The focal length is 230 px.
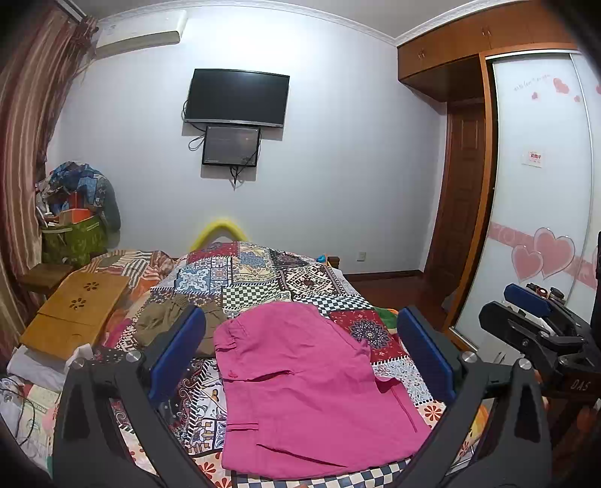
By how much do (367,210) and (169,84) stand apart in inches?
78.63

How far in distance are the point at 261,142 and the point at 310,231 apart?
2.691 ft

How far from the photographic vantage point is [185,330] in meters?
0.09

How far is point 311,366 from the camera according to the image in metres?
0.40

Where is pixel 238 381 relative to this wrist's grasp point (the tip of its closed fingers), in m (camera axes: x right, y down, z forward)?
(-0.108, 0.208, 0.207)

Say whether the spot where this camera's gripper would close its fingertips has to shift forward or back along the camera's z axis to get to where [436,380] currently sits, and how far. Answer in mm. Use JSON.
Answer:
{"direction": "back", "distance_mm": 61}

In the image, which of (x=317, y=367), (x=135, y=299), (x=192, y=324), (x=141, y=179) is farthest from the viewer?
(x=141, y=179)

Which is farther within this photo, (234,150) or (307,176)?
(307,176)

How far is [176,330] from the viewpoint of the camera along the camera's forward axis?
0.283 ft

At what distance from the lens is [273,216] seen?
1.79 meters

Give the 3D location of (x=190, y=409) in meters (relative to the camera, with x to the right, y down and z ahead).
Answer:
(-0.196, 0.296, 0.293)

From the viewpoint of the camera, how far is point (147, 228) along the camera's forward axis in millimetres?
1498

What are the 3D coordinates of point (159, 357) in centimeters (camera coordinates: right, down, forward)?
(-5.5, 4.5, 6.8)

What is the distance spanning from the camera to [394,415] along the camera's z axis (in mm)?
279

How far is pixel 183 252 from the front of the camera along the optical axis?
164.9 cm

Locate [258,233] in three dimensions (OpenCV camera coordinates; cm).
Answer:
(-33.6, -6.6, 179.9)

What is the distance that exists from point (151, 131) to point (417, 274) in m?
2.99

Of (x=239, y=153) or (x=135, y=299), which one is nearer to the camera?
(x=135, y=299)

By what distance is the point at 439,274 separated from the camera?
6.972 ft

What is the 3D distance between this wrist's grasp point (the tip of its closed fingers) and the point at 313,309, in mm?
489

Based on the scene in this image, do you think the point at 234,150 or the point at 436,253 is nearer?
the point at 234,150

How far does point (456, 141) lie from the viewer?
6.010 ft

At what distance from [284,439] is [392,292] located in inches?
80.71

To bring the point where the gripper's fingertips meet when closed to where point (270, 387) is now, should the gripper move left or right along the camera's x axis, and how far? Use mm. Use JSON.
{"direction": "left", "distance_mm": 52}

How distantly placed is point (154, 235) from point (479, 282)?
2.32 meters

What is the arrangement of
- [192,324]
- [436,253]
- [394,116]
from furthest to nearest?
[436,253]
[394,116]
[192,324]

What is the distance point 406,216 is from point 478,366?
93.00 inches
